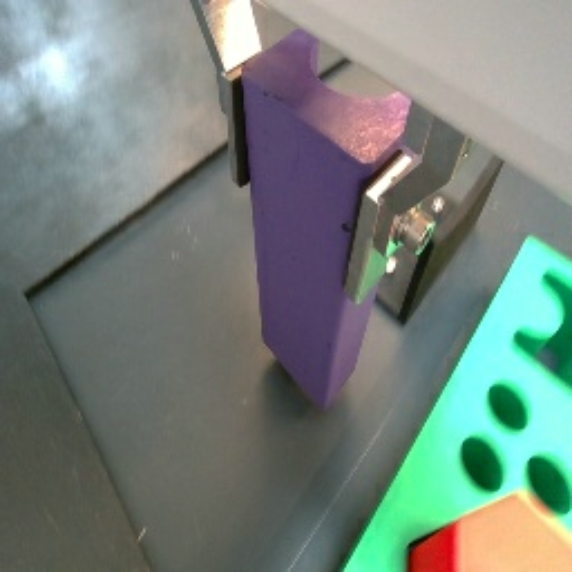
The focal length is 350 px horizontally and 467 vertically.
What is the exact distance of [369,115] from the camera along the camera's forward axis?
0.393ft

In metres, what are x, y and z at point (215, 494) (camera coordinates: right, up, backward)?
(-0.040, -0.096, -0.217)

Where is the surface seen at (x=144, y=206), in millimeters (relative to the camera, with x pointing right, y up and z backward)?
(-126, 57, -326)

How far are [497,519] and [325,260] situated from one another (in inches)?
3.68

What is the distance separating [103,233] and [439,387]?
0.949ft

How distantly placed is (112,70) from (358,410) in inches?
11.85

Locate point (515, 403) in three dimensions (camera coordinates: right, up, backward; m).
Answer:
(0.134, -0.049, -0.197)

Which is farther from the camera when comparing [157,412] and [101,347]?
[101,347]

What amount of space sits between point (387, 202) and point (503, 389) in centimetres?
14.7

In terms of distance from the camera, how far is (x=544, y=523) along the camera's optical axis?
11.8 cm

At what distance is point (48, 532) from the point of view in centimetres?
17.2

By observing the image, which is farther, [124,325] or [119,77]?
[119,77]

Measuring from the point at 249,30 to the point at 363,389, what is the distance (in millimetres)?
186

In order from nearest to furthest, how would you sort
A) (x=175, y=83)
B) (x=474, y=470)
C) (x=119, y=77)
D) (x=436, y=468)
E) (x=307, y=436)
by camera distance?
(x=436, y=468) → (x=474, y=470) → (x=307, y=436) → (x=119, y=77) → (x=175, y=83)

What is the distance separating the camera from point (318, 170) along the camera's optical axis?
12.6 centimetres

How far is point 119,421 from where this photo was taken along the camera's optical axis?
238 mm

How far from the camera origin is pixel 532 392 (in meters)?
0.193

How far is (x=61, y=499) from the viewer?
187 millimetres

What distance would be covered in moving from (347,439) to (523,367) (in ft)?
0.358

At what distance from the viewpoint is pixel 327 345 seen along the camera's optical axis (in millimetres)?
186

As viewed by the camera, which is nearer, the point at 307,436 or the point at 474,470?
the point at 474,470

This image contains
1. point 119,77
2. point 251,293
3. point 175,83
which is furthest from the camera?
point 175,83

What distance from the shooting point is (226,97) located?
0.143 m
